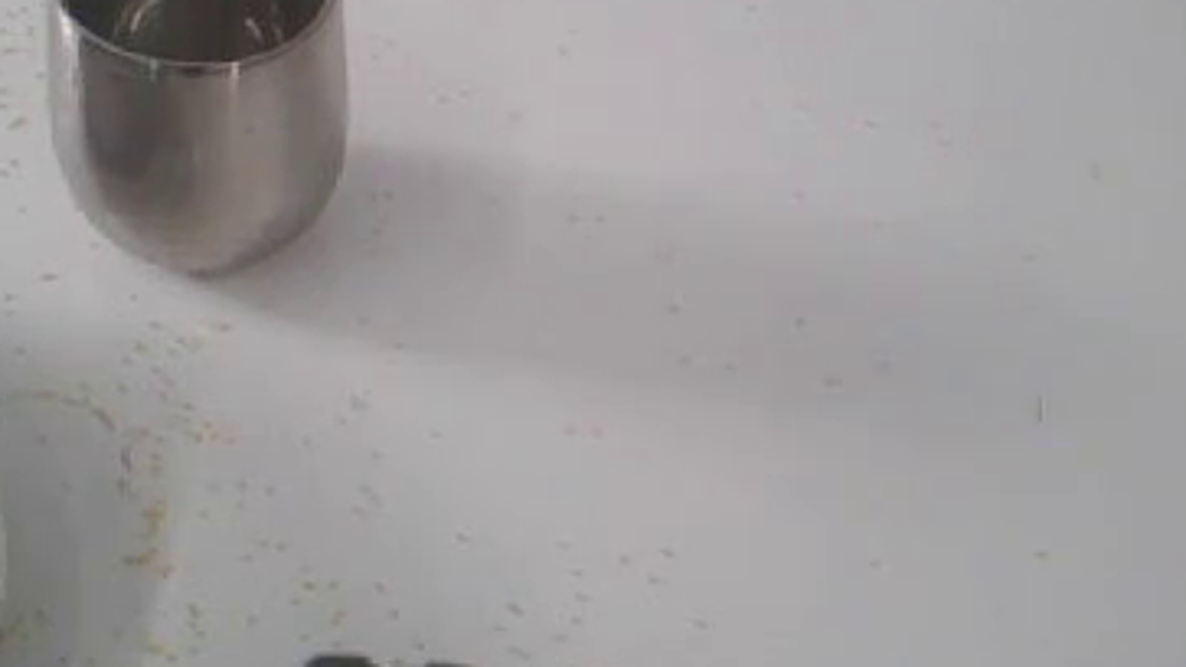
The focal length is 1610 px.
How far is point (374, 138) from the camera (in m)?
0.45
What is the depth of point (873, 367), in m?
0.41
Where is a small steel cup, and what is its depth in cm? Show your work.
Position in the image: (178, 178)
Edge pixels: (53, 81), (344, 81)
Apparent size = 344 - 53 = 291 px
Actual size ≈ 6.8 cm
Distance = focal length * actual size / apparent size = 1610 * 6.8 / 291 = 37.6 cm
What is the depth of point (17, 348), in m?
0.40
